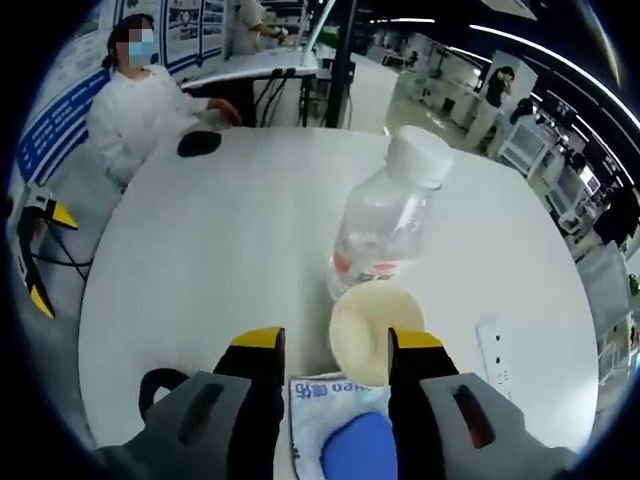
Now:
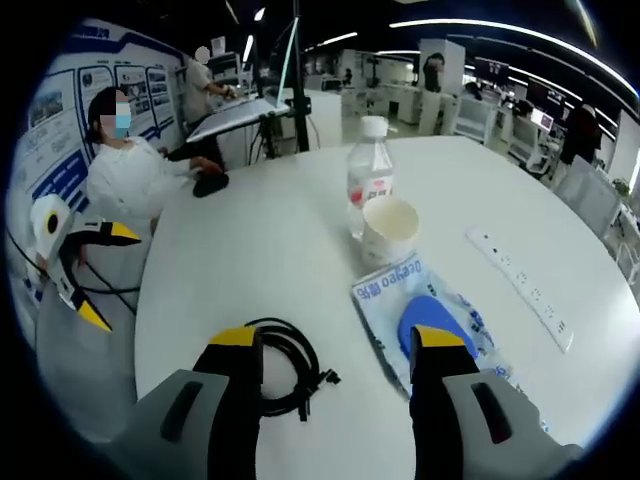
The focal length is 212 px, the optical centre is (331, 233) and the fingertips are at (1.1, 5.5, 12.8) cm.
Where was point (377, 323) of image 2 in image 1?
[304, 429]
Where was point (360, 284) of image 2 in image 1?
[302, 380]
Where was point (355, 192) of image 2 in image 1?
[341, 258]
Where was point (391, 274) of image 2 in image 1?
[348, 383]
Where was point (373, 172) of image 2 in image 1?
[380, 253]
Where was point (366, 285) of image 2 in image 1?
[310, 384]
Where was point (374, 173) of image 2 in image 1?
[381, 255]
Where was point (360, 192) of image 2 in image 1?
[347, 264]
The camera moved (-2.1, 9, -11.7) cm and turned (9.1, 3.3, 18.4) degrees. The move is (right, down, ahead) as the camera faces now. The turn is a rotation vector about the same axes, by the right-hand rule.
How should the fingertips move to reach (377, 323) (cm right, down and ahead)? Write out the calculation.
Match in image 1: (304, 429)
Lens distortion: too large to triangulate
Depth by eye: about 21.1 cm
Right of the camera: about 5.0 cm
Down from the camera: about 9.8 cm
Offset = (right, down, depth) - fingertips = (5.0, 9.8, 21.1) - (1.1, 5.5, 12.8) = (3.9, 4.3, 8.3) cm
Between the fingers? no
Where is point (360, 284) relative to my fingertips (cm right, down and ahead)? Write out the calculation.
Match in image 1: (302, 380)
Lens distortion: too large to triangulate
Depth by eye: about 24.4 cm
Right of the camera: about 3.4 cm
Down from the camera: about 6.1 cm
Offset = (right, down, depth) - fingertips = (3.4, 6.1, 24.4) - (1.1, 5.5, 12.8) = (2.3, 0.6, 11.6) cm
Between the fingers? no
